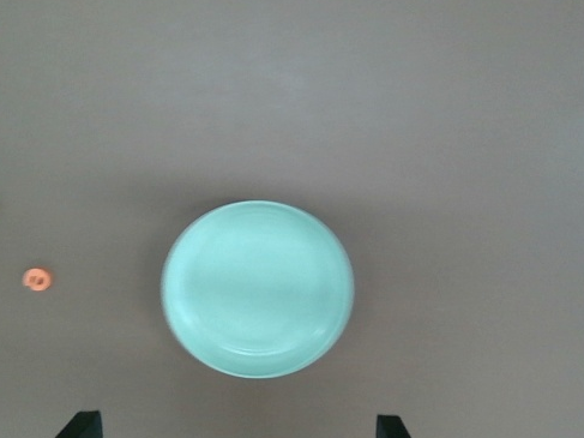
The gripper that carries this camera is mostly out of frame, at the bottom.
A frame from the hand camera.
(1) What's the distance to the green plate at pixel x=258, y=289 from the camera position, in meters? No need to be exact. Return JSON.
Solution: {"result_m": 0.51}
